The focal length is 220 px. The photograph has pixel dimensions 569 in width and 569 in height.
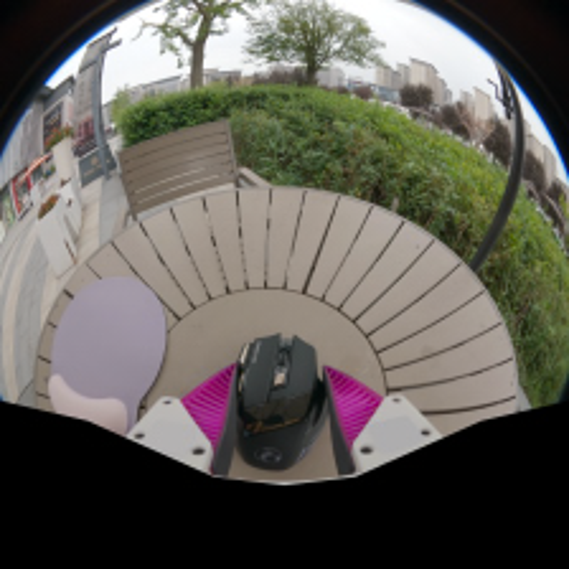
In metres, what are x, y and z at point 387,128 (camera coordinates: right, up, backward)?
(0.923, 1.398, -1.462)

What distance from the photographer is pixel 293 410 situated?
10.9 cm

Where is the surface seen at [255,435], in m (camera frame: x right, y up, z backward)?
(-0.018, -0.092, -0.111)

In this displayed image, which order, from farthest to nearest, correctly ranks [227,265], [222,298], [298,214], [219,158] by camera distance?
[219,158] > [298,214] > [227,265] > [222,298]

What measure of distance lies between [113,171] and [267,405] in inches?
202.17

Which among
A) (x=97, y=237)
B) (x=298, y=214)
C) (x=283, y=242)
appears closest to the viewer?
(x=283, y=242)

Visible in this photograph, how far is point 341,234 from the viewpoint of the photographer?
350 millimetres

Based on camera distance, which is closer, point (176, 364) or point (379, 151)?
point (176, 364)

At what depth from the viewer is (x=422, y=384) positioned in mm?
192

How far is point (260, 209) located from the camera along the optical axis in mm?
392

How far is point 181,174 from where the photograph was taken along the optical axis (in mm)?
751

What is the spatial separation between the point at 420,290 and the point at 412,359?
4.43 inches

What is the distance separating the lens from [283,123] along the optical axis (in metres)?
1.86

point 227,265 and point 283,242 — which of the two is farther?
point 283,242

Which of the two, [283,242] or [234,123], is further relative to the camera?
[234,123]

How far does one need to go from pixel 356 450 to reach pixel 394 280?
27.2 cm

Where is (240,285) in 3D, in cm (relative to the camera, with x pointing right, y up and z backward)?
(-5.6, -0.3, -27.4)

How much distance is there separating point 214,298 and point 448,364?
0.30 m

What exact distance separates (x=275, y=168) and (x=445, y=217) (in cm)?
161.3

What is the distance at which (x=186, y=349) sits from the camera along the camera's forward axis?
0.709 ft

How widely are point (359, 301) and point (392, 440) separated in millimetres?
213

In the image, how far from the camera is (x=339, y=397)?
106 mm

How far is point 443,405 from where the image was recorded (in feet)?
0.56
